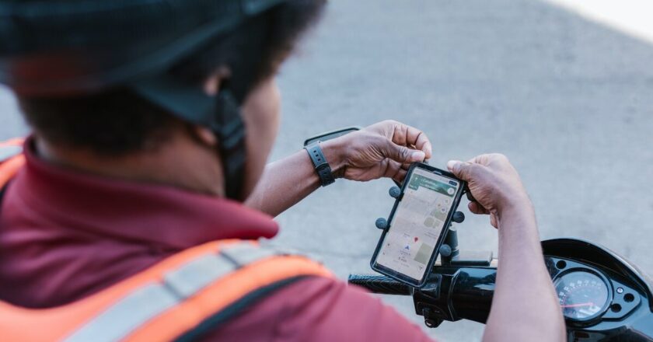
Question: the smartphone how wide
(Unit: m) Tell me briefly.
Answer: The breadth of the smartphone is about 0.07m.

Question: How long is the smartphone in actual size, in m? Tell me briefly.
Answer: The longest side of the smartphone is approximately 0.14m.

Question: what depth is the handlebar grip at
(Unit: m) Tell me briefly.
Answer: The distance from the camera to the handlebar grip is 1.35m.

